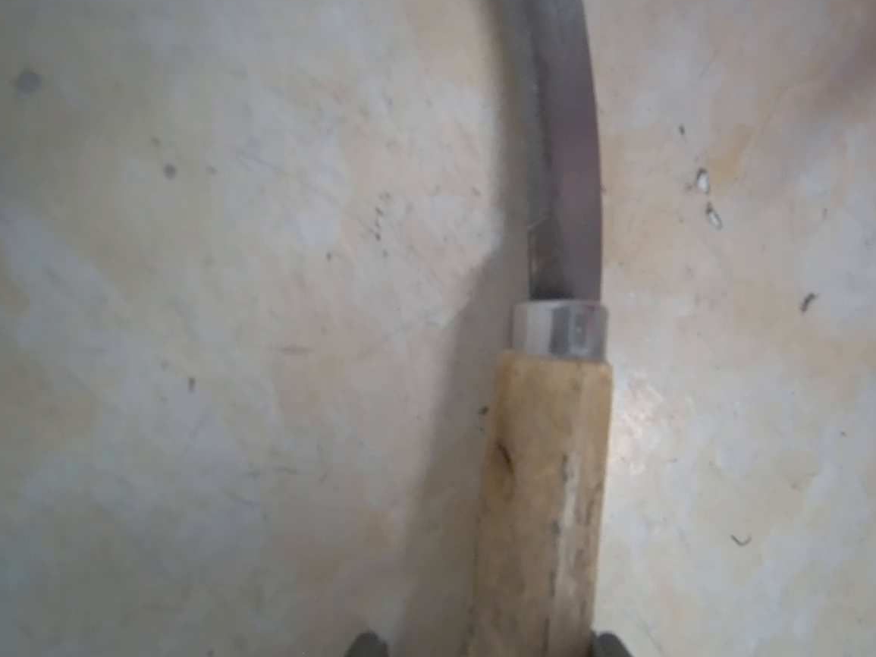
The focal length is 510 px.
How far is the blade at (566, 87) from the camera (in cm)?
8.2
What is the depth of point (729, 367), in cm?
10.7
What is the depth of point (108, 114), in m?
0.072
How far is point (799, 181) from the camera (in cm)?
10.6
